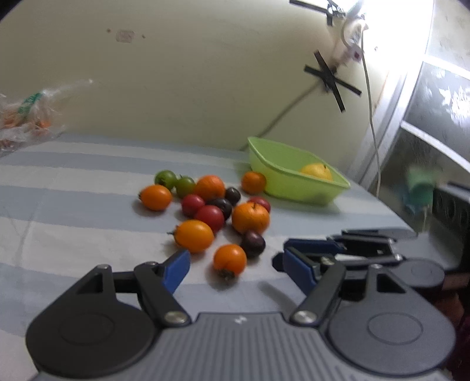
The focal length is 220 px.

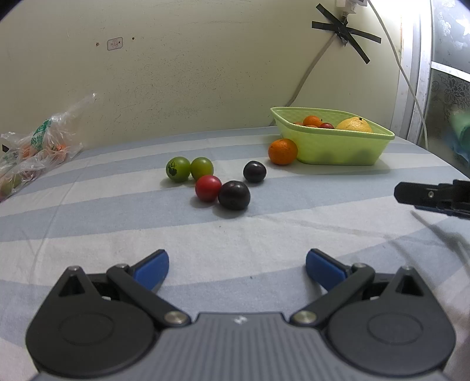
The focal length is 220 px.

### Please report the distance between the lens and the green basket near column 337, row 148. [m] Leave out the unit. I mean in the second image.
0.258

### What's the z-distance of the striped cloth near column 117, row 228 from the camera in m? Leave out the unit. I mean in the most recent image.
0.181

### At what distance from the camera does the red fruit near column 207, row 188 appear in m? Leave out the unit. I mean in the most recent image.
0.201

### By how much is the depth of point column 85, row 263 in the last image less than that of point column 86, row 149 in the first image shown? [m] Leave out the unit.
0.167

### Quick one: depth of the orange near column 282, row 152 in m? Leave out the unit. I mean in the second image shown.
0.264

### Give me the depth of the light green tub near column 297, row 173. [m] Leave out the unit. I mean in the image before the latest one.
0.310

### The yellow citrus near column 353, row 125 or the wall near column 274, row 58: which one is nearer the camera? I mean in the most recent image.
yellow citrus

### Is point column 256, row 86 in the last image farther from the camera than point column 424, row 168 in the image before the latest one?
No.

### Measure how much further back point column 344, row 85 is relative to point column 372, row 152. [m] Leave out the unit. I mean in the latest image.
0.191

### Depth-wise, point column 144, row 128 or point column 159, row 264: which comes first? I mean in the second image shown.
point column 159, row 264

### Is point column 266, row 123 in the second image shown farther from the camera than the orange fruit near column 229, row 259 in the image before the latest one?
Yes.

